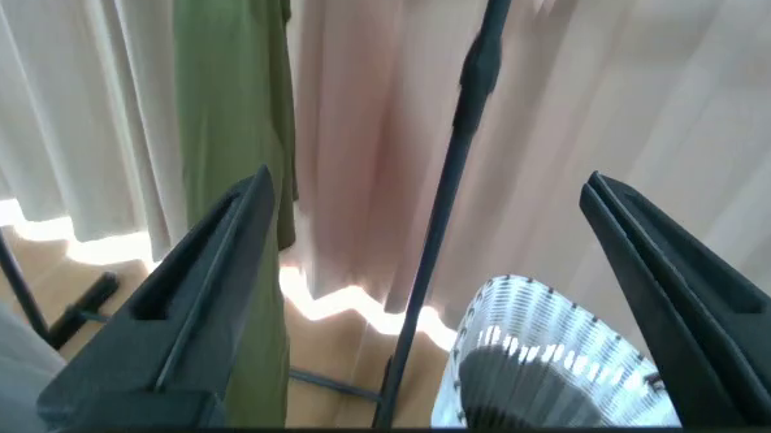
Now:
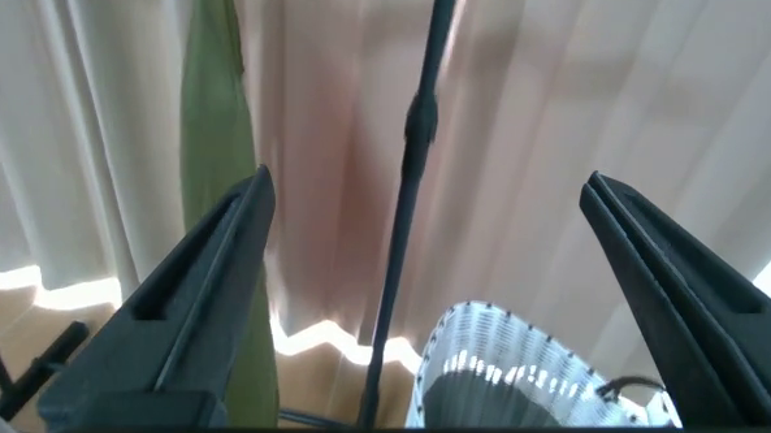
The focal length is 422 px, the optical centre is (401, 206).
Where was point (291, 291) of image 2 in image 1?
[319, 253]
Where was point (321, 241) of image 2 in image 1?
[352, 205]
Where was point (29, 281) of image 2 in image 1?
[61, 233]
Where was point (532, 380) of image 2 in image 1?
[570, 362]
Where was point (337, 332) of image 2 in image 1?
[363, 298]
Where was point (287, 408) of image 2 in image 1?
[310, 372]
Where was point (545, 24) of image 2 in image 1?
out of view
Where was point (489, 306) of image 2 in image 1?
[530, 282]
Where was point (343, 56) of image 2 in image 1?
[387, 5]
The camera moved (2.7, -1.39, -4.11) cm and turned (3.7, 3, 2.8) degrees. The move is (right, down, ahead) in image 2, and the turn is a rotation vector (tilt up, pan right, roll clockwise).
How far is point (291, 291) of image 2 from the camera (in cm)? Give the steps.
Match in image 1: (319, 253)
Lens distortion: small
Without the rotation = (319, 253) rotated by (-3.7, -3, -2.8) degrees = (298, 286)
Shift in x = 298 − 291 = 7 px, too small to triangulate
Estimated depth ≈ 102.7 cm
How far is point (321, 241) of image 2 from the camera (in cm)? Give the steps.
Match in image 1: (352, 205)
Lens distortion: small
Without the rotation = (352, 205) rotated by (-3.7, -3, -2.8) degrees = (330, 235)
Shift in x = 330 − 321 = 9 px, too small to triangulate
Estimated depth ≈ 95.0 cm
